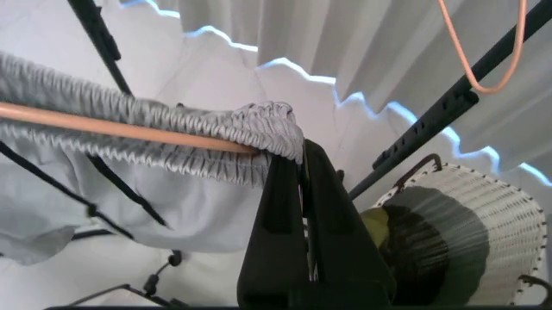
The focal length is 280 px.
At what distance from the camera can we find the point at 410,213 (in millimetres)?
931

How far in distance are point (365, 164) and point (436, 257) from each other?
0.42m

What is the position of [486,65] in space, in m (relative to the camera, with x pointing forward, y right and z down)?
(0.361, 0.278, -0.118)

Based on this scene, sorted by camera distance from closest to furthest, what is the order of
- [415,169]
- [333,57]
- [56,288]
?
[415,169], [56,288], [333,57]

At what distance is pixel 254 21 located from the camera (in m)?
1.23

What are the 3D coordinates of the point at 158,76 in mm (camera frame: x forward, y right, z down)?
(1239, -521, -353)

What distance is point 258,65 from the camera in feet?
4.35

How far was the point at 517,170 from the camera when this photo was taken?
1.23m

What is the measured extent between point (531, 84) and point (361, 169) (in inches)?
24.19

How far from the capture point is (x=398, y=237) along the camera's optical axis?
1.00 metres

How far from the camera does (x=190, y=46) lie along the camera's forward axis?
133.7cm

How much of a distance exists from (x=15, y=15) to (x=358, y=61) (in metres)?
1.59

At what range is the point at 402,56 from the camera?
1004 millimetres

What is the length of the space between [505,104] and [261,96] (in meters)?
0.94

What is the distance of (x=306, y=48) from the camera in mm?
1224

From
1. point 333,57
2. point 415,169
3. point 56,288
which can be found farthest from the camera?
point 333,57

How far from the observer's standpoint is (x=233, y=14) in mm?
1239

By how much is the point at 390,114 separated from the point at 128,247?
119.4cm

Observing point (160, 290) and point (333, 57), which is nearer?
point (160, 290)

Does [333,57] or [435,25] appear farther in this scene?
[333,57]

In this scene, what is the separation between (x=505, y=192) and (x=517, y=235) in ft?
0.36

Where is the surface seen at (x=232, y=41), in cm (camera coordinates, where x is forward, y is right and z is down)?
(137.3, -20.9, -56.0)

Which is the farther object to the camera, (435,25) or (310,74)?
(310,74)
